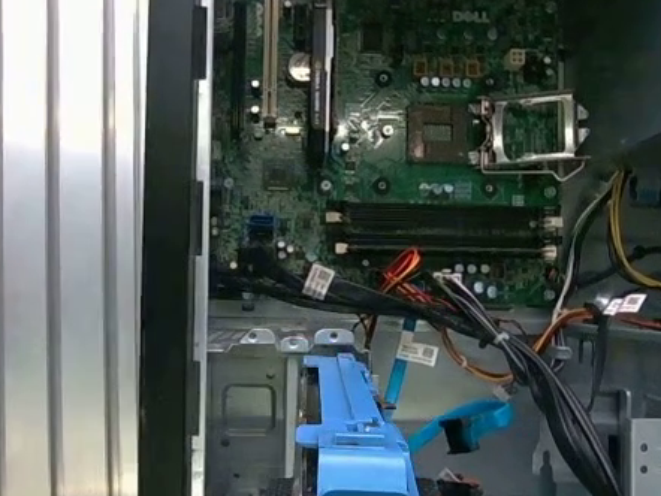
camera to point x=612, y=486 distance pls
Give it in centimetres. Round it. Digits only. 30
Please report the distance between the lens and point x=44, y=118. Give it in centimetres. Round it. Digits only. 42
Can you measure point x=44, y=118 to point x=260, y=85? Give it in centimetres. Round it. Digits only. 16
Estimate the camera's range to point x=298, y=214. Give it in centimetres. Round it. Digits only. 41
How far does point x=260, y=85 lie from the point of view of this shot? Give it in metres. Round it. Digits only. 0.40
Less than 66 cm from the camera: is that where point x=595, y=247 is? Yes
